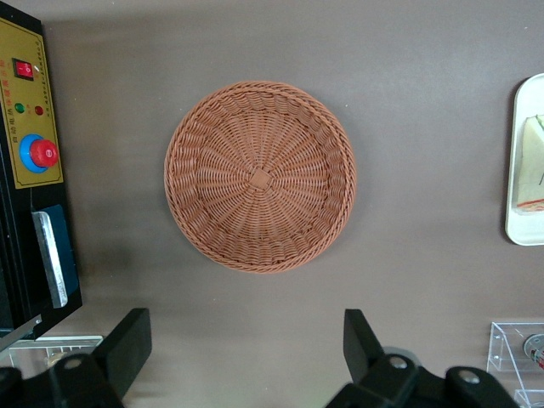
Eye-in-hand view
farthest of pixel (65, 369) and pixel (289, 101):
pixel (289, 101)
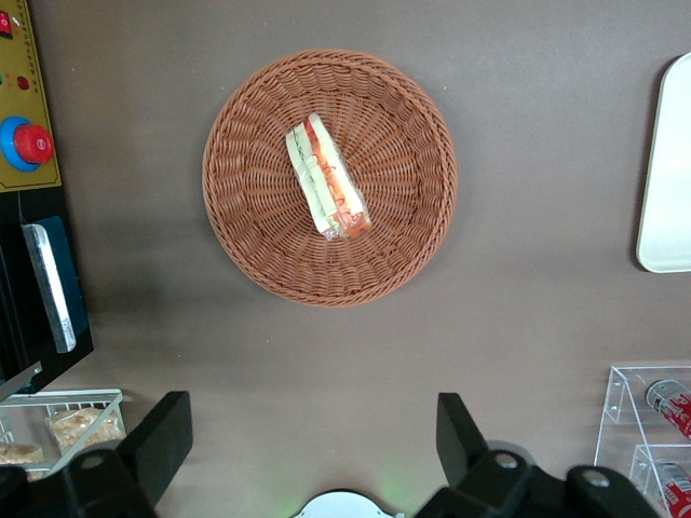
farthest of pixel (293, 283) and pixel (270, 472):
pixel (270, 472)
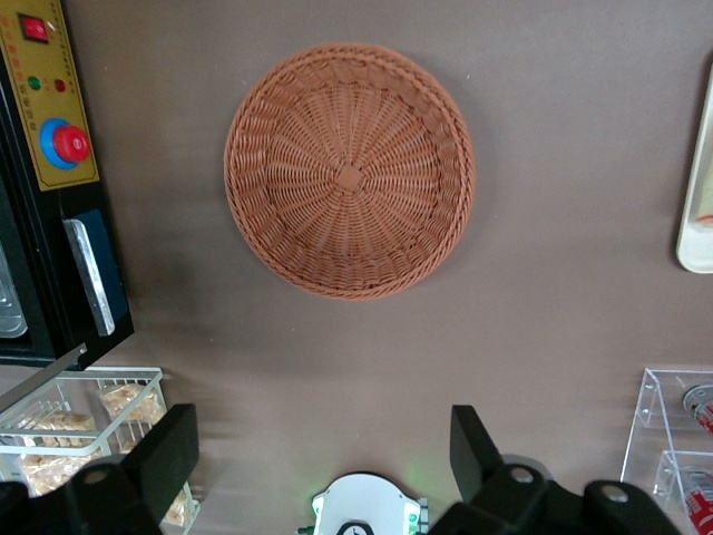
farthest of pixel (479, 395) and pixel (51, 105):
pixel (479, 395)
